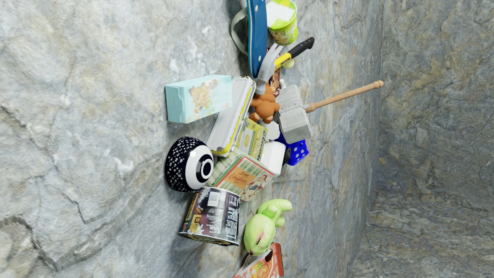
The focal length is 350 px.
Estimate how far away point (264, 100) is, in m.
0.968
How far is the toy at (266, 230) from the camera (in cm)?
108.9
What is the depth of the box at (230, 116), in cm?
85.7
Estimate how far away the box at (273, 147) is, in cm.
106.3
